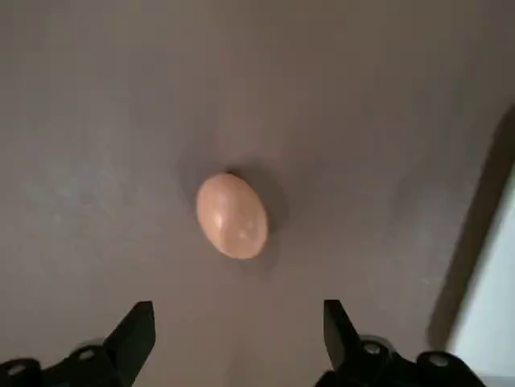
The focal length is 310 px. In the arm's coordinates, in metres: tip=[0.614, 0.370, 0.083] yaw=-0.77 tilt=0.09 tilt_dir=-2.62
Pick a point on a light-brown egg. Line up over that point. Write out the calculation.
Light-brown egg: at (231, 214)
Going straight down, the gripper lands at: (247, 261)
Error right in the picture ≈ -0.009 m
Error up in the picture ≈ 0.034 m
Picture right, in the arm's axes = (cos(yaw), sin(yaw)) = (cos(-0.77), sin(-0.77)) = (0.718, -0.696)
Picture up, in the arm's axes = (-sin(yaw), cos(yaw)) = (0.696, 0.718)
Move = error right × picture right + error up × picture up = -0.009 × (0.718, -0.696) + 0.034 × (0.696, 0.718) = (0.017, 0.031) m
Goal = tip + move = (0.614, 0.370) + (0.017, 0.031) = (0.631, 0.401) m
Distance to move = √(0.017² + 0.031²) = 0.035 m
Already lined up (within 0.02 m)? 0.035 ≥ 0.02, so no
